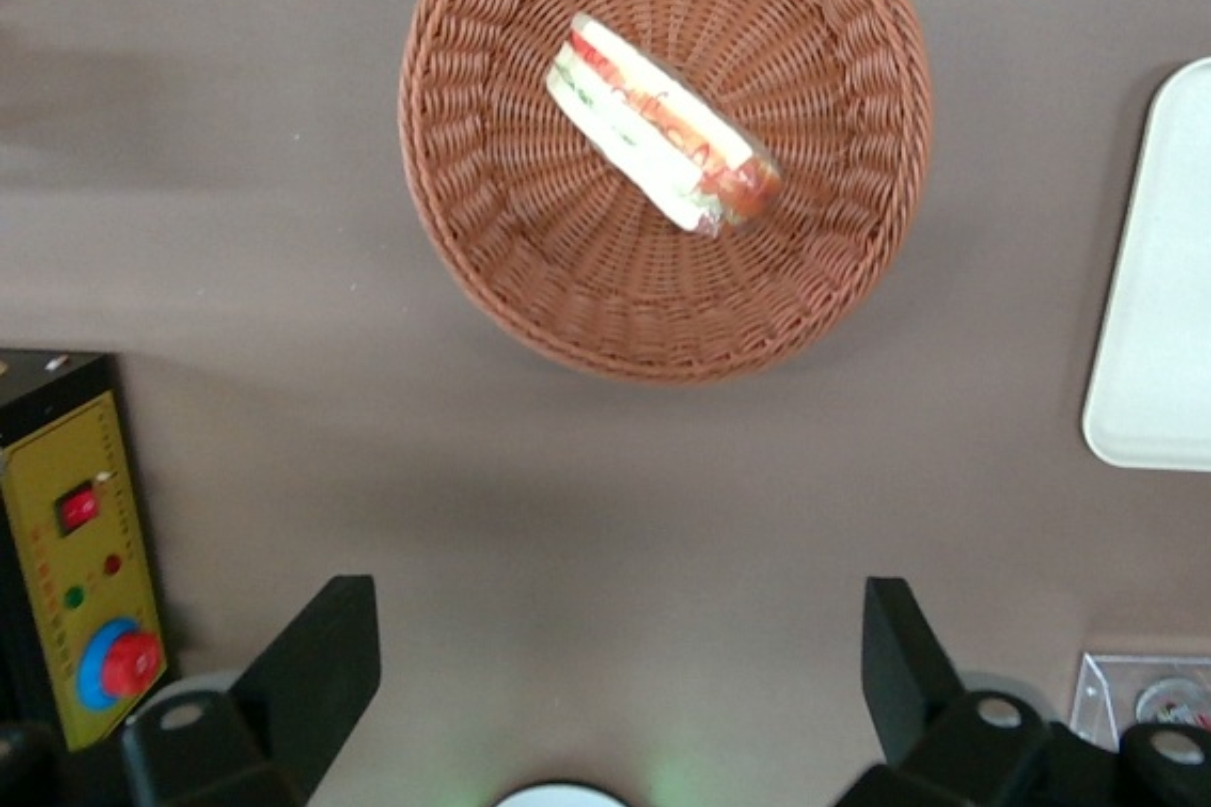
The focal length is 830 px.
Question: With only a small cloth at hand, which would be easier to cover completely, the round reddish-brown basket at pixel 494,229 or the sandwich?
Answer: the sandwich

Question: Placing ten identical items end to end, which would make the longer row: ten of the sandwich or the round reddish-brown basket at pixel 494,229?
Answer: the round reddish-brown basket

